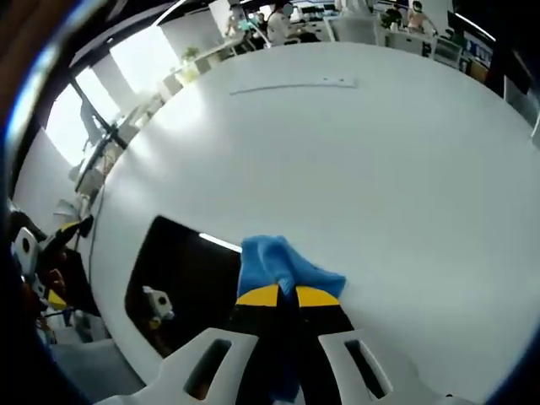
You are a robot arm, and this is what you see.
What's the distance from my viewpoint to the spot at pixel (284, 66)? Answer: 39.7 cm
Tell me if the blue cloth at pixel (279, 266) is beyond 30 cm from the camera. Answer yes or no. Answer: No
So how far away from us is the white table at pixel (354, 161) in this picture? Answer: 17.6 cm
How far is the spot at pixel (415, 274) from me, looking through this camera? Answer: 10.8 cm
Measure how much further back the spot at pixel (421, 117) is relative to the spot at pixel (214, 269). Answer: 3.7 cm
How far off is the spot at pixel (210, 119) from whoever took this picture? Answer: 31.2 cm
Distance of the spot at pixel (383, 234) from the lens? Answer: 13.2 cm
